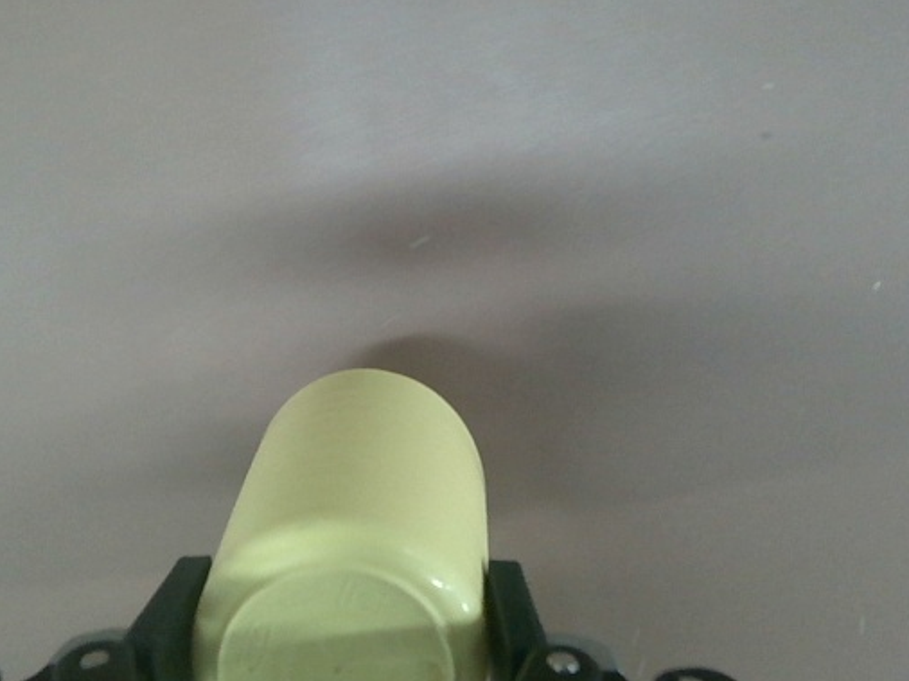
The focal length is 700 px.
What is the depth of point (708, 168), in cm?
24.2
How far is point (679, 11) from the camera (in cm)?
23.2
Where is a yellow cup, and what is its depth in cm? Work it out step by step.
Location: (342, 653)
Endpoints: (212, 569), (484, 569)
Size in the image = 484 - 212 = 272 px
Physical size ≈ 5.2 cm
Distance = focal length × physical size / size in the image = 700 × 5.2 / 272 = 13.4 cm
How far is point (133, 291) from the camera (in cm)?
26.4
